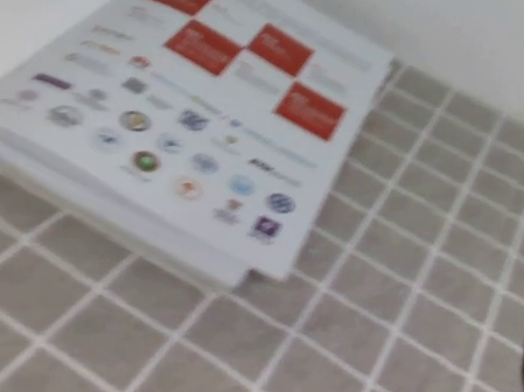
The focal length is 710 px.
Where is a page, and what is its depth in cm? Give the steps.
Pixel: (204, 95)
Endpoints: (76, 26), (339, 168)
Size in pixels = sqrt((339 - 76)^2 + (168 - 26)^2) = 299 px
True size ≈ 20.3 cm
Distance = focal length * true size / size in pixels = 710 * 20.3 / 299 = 48.2 cm
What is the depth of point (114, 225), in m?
0.387
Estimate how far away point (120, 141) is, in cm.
42.1
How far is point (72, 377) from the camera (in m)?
0.325
